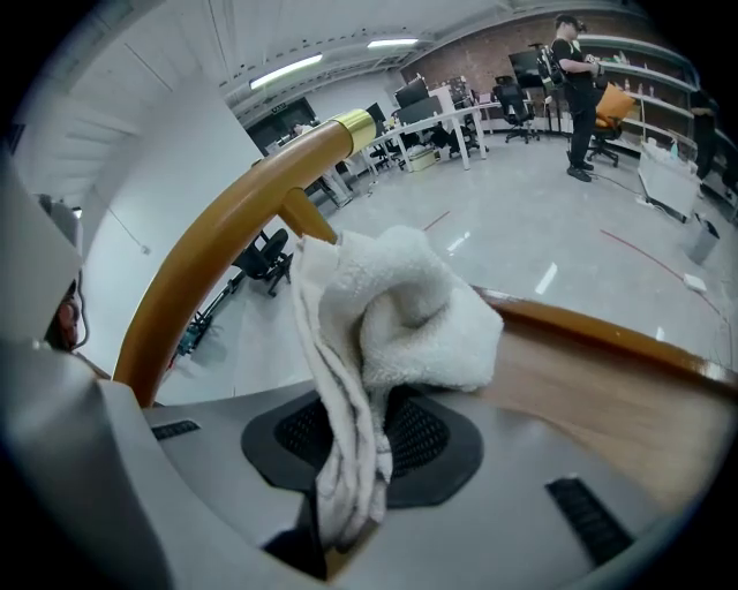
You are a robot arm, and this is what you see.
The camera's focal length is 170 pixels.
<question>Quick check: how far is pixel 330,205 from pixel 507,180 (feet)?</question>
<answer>~10 feet</answer>
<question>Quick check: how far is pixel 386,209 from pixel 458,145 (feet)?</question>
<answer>~6 feet</answer>
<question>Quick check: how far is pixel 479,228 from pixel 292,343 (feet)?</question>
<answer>~5 feet</answer>
